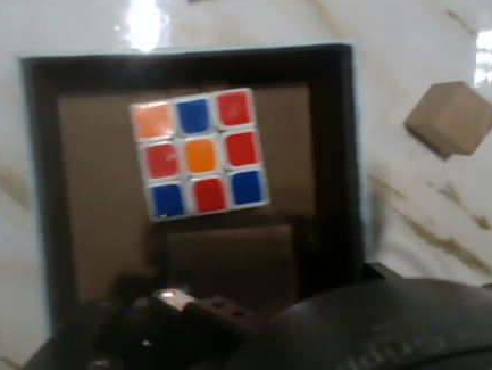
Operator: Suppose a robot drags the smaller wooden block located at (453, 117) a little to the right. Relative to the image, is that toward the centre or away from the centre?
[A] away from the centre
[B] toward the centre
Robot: [A] away from the centre
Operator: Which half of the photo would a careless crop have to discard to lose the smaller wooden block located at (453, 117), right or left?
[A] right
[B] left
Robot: [A] right
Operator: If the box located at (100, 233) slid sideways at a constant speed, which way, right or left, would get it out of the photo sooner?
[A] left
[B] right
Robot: [A] left
